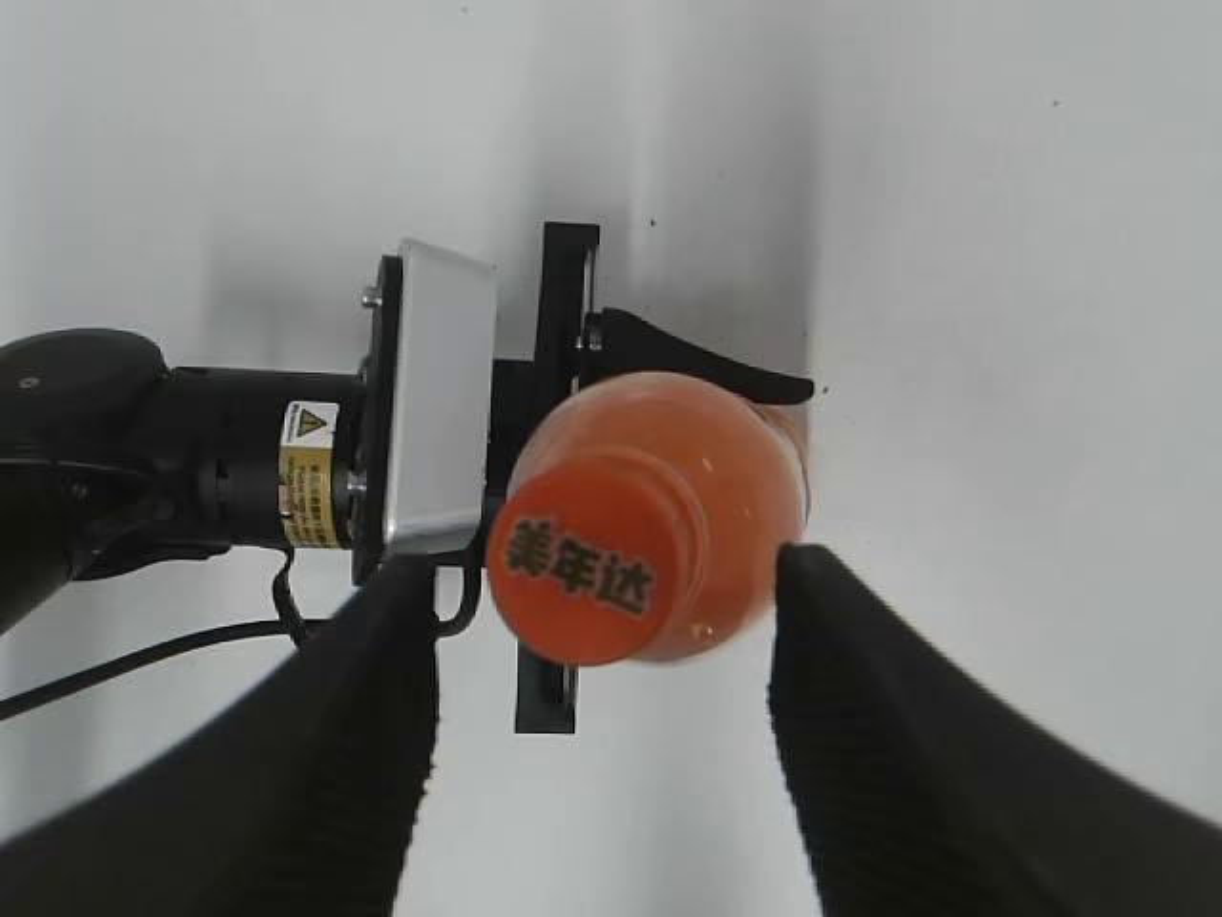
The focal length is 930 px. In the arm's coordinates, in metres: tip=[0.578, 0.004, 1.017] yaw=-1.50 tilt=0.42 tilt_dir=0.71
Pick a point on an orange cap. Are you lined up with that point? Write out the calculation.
Orange cap: pixel (587, 545)
Going straight down, the gripper lands at: (620, 610)
Gap right in the picture ≈ -0.004 m
Gap up in the picture ≈ 0.008 m
Picture right, in the arm's axes = (cos(yaw), sin(yaw)) = (cos(-1.50), sin(-1.50)) = (0.071, -0.997)
Picture up, in the arm's axes = (-sin(yaw), cos(yaw)) = (0.997, 0.071)
Move = gap right * picture right + gap up * picture up = -0.004 * (0.071, -0.997) + 0.008 * (0.997, 0.071) = (0.008, 0.005) m
Goal = tip + move = (0.578, 0.004) + (0.008, 0.005) = (0.586, 0.009) m
Length of the move = sqrt(0.008^2 + 0.005^2) = 0.009 m
Lined up (within 0.02 m)? 0.009 < 0.02, so yes
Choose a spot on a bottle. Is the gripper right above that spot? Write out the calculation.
Bottle: pixel (659, 491)
Going straight down, the gripper lands at: (620, 610)
Gap right in the picture ≈ 0.004 m
Gap up in the picture ≈ 0.016 m
Picture right, in the arm's axes = (cos(yaw), sin(yaw)) = (cos(-1.50), sin(-1.50)) = (0.071, -0.997)
Picture up, in the arm's axes = (-sin(yaw), cos(yaw)) = (0.997, 0.071)
Move = gap right * picture right + gap up * picture up = 0.004 * (0.071, -0.997) + 0.016 * (0.997, 0.071) = (0.016, -0.003) m
Goal = tip + move = (0.578, 0.004) + (0.016, -0.003) = (0.594, 0.001) m
Length of the move = sqrt(0.016^2 + (-0.003)^2) = 0.016 m
Lined up (within 0.02 m)? 0.016 < 0.02, so yes
